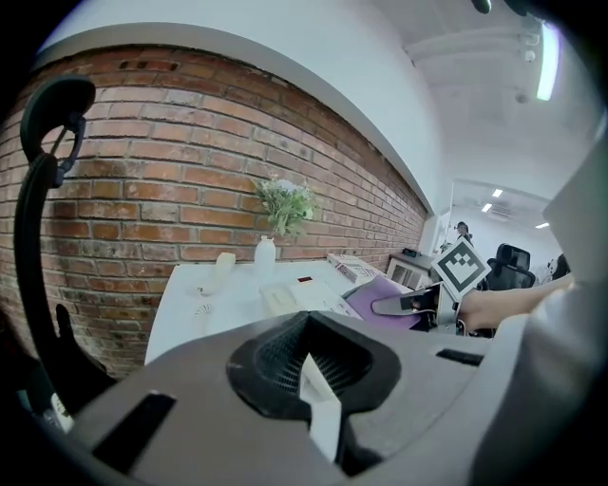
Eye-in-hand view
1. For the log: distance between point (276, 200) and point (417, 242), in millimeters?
2411
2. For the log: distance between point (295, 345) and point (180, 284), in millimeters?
367
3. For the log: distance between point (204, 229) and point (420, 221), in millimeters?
2443
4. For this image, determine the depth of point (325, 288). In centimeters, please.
31.2
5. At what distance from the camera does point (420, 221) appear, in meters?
1.772
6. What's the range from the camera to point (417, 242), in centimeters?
193.9
